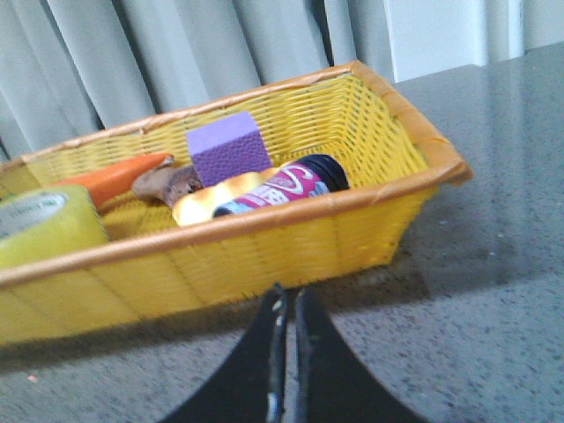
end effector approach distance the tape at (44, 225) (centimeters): 18.1
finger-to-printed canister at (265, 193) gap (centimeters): 13.8
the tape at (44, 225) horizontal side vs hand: left
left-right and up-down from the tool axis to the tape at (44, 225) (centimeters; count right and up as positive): (-16.5, -5.0)
